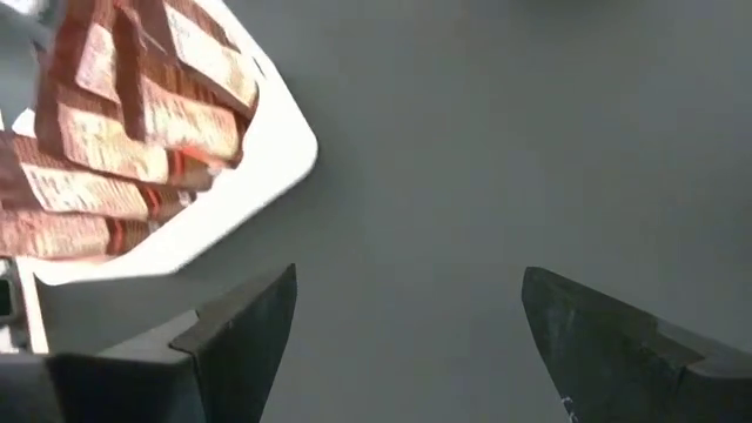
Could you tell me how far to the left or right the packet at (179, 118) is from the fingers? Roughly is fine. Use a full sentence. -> The sideways correction needed to align the end effector with the packet at (179, 118) is 12 cm left.
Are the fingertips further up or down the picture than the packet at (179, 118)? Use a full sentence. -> In the picture, the fingertips appear further down.
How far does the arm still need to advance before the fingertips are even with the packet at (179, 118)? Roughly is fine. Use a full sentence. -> In the gripper's forward direction, the gap from the tips to the packet at (179, 118) measures 12 cm.
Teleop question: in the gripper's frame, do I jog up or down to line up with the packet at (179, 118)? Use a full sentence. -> In the tool frame, pointing straight at the packet at (179, 118) requires the gripper to move up.
